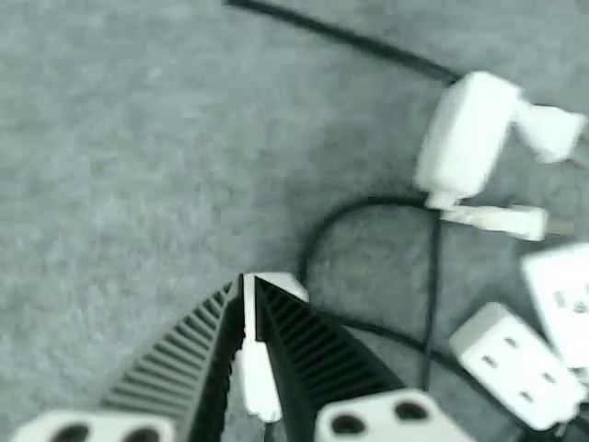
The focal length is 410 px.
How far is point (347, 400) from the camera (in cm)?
8.1
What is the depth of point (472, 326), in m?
0.186
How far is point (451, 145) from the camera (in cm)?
17.1
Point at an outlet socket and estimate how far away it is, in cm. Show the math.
Location: (513, 365)
Edge pixels: (494, 396), (544, 342)
Apparent size = √((544 - 494)² + (396 - 342)²) = 74 px
Real size ≈ 3.1 cm
Distance from the camera = focal length · real size / apparent size = 410 · 3.1 / 74 = 17.2 cm
